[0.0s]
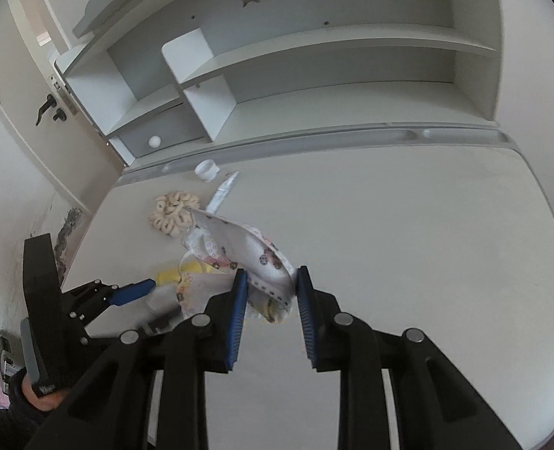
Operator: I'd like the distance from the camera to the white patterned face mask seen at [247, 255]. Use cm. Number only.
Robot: 11
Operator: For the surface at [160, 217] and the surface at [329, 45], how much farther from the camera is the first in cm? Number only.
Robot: 7
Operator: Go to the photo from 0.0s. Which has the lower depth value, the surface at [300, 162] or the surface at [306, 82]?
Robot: surface at [300, 162]
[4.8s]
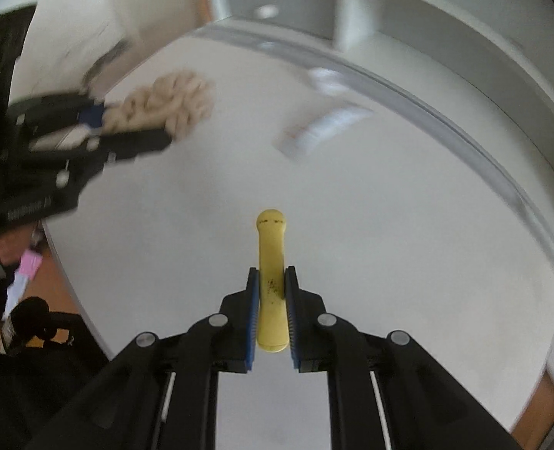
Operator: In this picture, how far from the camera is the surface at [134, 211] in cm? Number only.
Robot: 20
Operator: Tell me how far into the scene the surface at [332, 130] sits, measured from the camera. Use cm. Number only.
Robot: 21
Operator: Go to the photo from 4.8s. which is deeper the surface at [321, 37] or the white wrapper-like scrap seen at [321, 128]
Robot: surface at [321, 37]
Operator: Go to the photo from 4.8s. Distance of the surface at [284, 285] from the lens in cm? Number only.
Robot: 12
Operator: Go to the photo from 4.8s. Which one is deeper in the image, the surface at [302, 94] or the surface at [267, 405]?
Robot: surface at [302, 94]
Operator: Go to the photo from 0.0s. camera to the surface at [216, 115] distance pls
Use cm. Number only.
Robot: 40
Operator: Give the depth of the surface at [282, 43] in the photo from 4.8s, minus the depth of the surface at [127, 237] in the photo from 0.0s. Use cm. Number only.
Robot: -5
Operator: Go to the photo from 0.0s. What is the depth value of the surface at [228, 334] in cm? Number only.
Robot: 7
